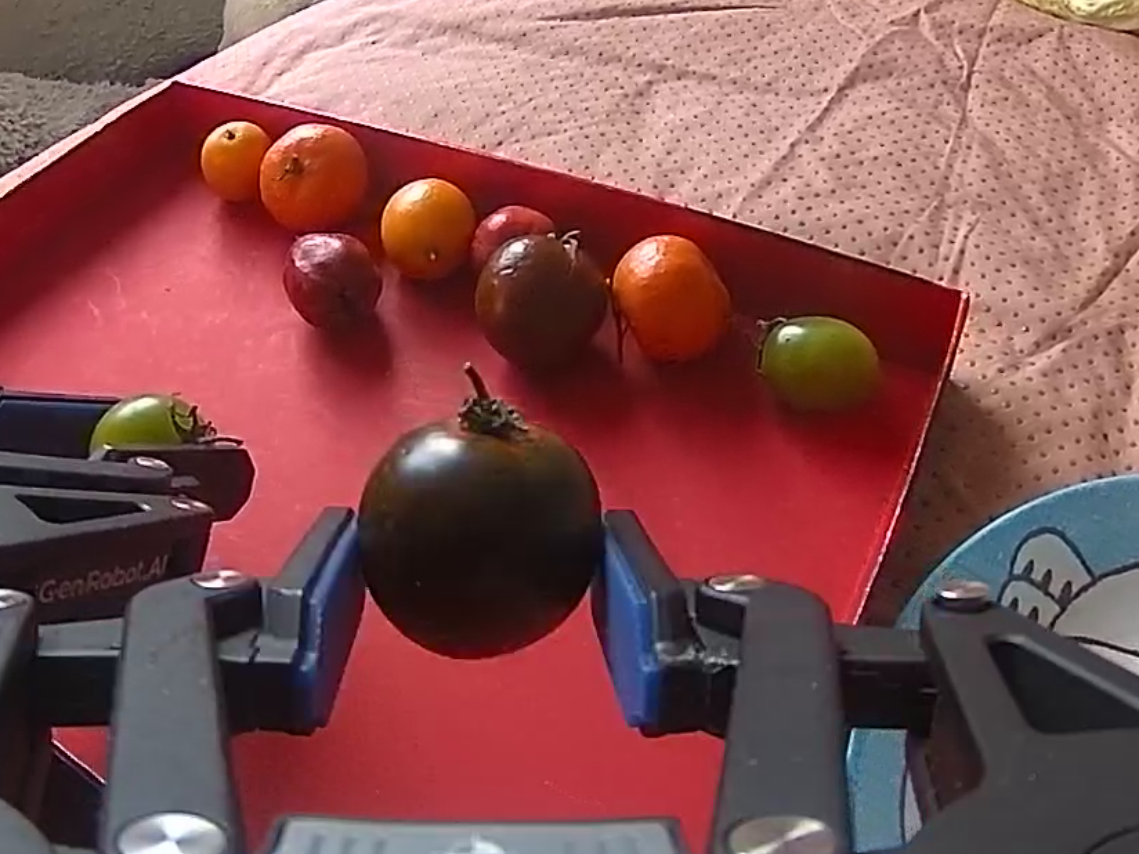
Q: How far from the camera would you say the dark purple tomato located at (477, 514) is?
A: The depth is 12.7 cm.
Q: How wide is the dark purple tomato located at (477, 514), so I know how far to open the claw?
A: 3.2 cm wide.
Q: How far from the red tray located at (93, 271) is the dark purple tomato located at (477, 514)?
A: approx 30.2 cm
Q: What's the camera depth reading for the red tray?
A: Maybe 38.6 cm.
